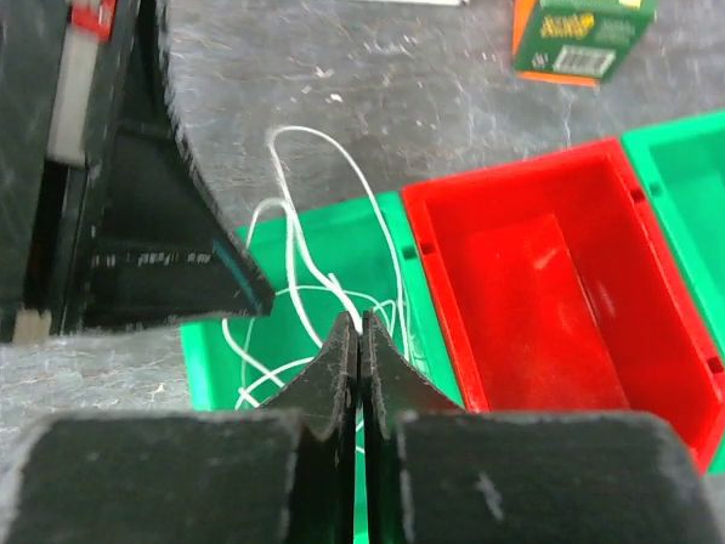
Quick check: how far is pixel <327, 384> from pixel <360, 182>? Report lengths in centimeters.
Approximately 25.2 cm.
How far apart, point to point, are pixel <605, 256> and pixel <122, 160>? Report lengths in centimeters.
It comes to 24.9 cm.
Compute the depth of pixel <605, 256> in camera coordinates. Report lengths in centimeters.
Its depth is about 27.0 cm.
